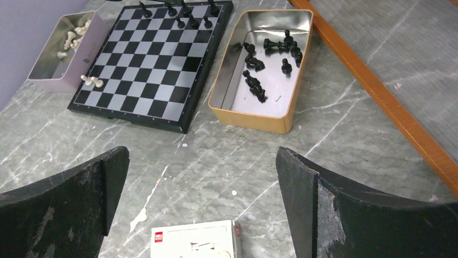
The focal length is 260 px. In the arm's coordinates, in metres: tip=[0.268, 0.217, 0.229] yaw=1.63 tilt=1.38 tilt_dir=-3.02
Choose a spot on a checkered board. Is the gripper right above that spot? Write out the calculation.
Checkered board: pixel (151, 64)
Spot straight below the gripper: (261, 213)
Offset right in the picture: about -0.183 m
Offset up in the picture: about 0.277 m
Picture right, in the arm's axes = (cos(yaw), sin(yaw)) = (cos(1.63), sin(1.63)) = (-0.059, 0.998)
Picture up, in the arm's axes = (-sin(yaw), cos(yaw)) = (-0.998, -0.059)
Move = offset right * picture right + offset up * picture up = -0.183 * (-0.059, 0.998) + 0.277 * (-0.998, -0.059) = (-0.266, -0.199) m
Goal = tip + move = (0.268, 0.217) + (-0.266, -0.199) = (0.002, 0.018) m
Distance to move = sqrt((-0.266)^2 + (-0.199)^2) = 0.332 m
Lined up (within 0.02 m)? 0.332 >= 0.02, so no
